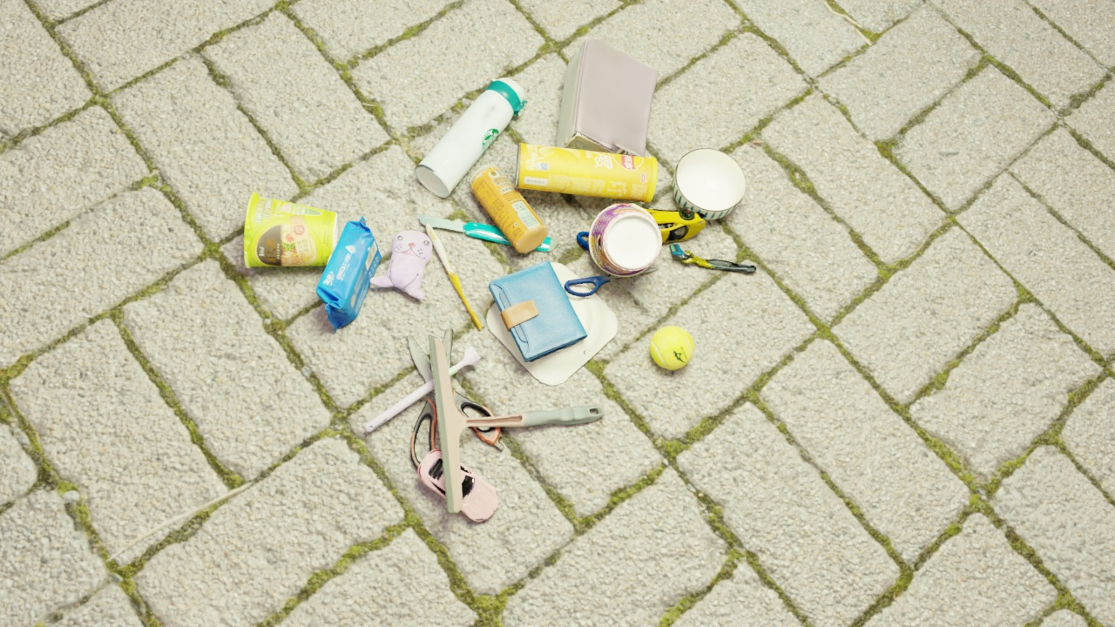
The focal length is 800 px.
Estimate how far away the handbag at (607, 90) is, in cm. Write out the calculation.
Opposite edges: (599, 40), (584, 149)
Physical span across the line of sight ≈ 18.1 cm
Span in pixels = √((599 − 584)² + (149 − 40)²) = 110 px
Distance from the camera = focal length × physical span ÷ span in pixels = 800 × 18.1 ÷ 110 = 131.6 cm
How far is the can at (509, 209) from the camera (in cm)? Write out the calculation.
Opposite edges: (478, 171), (537, 247)
Physical span across the line of sight ≈ 14.9 cm
Span in pixels = √((537 − 478)² + (247 − 171)²) = 96 px
Distance from the camera = focal length × physical span ÷ span in pixels = 800 × 14.9 ÷ 96 = 124.2 cm
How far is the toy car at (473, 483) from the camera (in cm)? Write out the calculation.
Opposite edges: (423, 457), (494, 513)
Physical span across the line of sight ≈ 12.3 cm
Span in pixels = √((494 − 423)² + (513 − 457)²) = 90 px
Distance from the camera = focal length × physical span ÷ span in pixels = 800 × 12.3 ÷ 90 = 109.3 cm
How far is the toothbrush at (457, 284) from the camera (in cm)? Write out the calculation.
Opposite edges: (426, 224), (481, 330)
Physical span across the line of sight ≈ 18.2 cm
Span in pixels = √((481 − 426)² + (330 − 224)²) = 119 px
Distance from the camera = focal length × physical span ÷ span in pixels = 800 × 18.2 ÷ 119 = 122.4 cm
